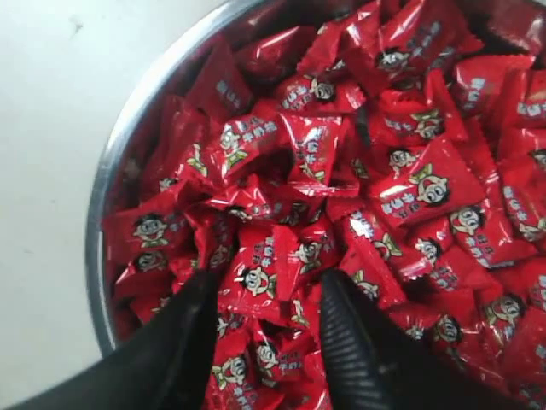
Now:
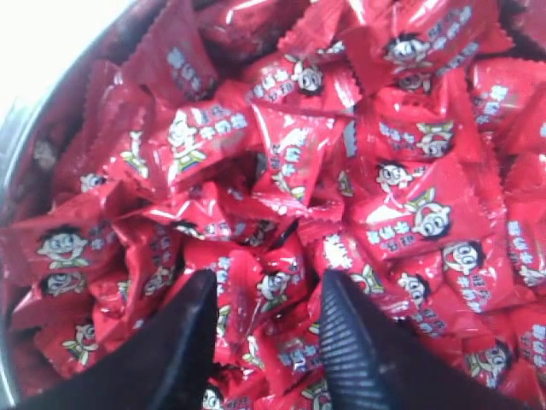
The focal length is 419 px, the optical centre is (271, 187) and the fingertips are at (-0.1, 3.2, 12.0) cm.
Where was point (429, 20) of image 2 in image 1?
[405, 35]
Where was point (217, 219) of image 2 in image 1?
[260, 202]
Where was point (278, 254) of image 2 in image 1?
[312, 229]
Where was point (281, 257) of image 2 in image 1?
[314, 231]
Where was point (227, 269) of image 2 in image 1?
[272, 245]
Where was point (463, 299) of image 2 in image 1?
[473, 257]
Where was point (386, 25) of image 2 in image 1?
[374, 43]
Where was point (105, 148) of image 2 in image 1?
[175, 157]
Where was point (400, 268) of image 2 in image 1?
[415, 234]
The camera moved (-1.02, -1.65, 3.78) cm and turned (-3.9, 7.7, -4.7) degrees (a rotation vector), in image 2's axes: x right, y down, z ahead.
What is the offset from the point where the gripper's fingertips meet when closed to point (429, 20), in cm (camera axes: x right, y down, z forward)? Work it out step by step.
In image 1: (405, 35)
Lens distortion: small
Without the rotation = (405, 35) rotated by (3.9, -7.7, 4.7) degrees = (361, 17)
Parallax in x = 361 - 429 = -68 px
Pixels from centre = 361 - 271 = 90 px
Depth = (focal length · move right - pixels from centre · move ahead) / parallax = (419 · (-1.02) - 90 · 3.78) / (-68) = (-427.38 - 340.2) / (-68) = -767.58 / (-68) = 11.3 cm
Right of the camera = (x - centre x) · depth / focal length = (429 - 271) · 11.3 / 419 = 4.3 cm
Down from the camera = (y - centre y) · depth / focal length = (20 - 187) · 11.3 / 419 = -4.5 cm
From the fingertips = (right, down, depth) - fingertips = (4.3, -4.5, 11.3) - (-0.1, 3.2, 12.0) = (4.4, -7.7, -0.7) cm
Between the fingers? no
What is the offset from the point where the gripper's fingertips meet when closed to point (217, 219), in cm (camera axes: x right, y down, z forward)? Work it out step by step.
In image 1: (260, 202)
Lens distortion: small
Without the rotation = (260, 202) rotated by (3.9, -7.7, 4.7) degrees = (203, 170)
Parallax in y = 170 - 219 = -49 px
Pixels from centre = 170 - 187 = -17 px
Depth = (focal length · move down - pixels from centre · move ahead) / parallax = (419 · (-1.65) - (-17) · 3.78) / (-49) = (-691.35 - (-64.26)) / (-49) = -627.09 / (-49) = 12.8 cm
Right of the camera = (x - centre x) · depth / focal length = (217 - 271) · 12.8 / 419 = -1.6 cm
Down from the camera = (y - centre y) · depth / focal length = (219 - 187) · 12.8 / 419 = 1.0 cm
From the fingertips = (right, down, depth) - fingertips = (-1.6, 1.0, 12.8) - (-0.1, 3.2, 12.0) = (-1.5, -2.2, 0.8) cm
Between the fingers? no
